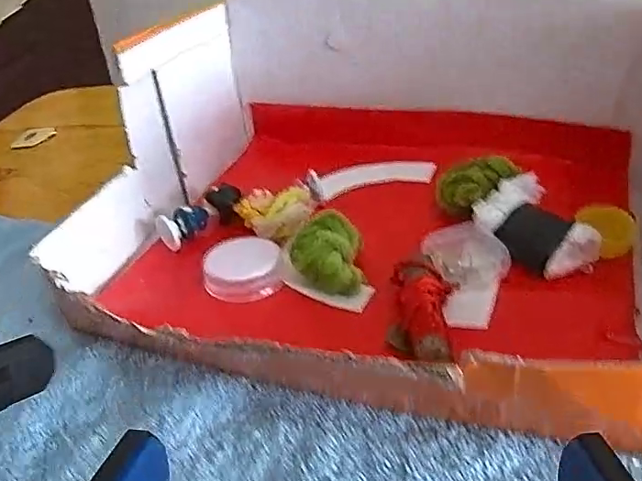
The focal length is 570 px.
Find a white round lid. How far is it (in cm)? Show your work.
Pixel: (238, 267)
Edge pixels: (202, 269), (282, 269)
Size in the image = 282 - 202 = 80 px
True size ≈ 3.9 cm
Depth = focal length * true size / size in the image = 570 * 3.9 / 80 = 27.8 cm
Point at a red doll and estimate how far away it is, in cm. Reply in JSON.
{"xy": [426, 313], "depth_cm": 22.2}
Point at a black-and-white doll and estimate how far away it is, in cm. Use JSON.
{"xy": [536, 228], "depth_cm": 25.5}
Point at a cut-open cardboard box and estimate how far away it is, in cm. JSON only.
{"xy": [438, 16], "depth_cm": 30.7}
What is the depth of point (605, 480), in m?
0.089
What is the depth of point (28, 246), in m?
0.329
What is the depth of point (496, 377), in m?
0.157
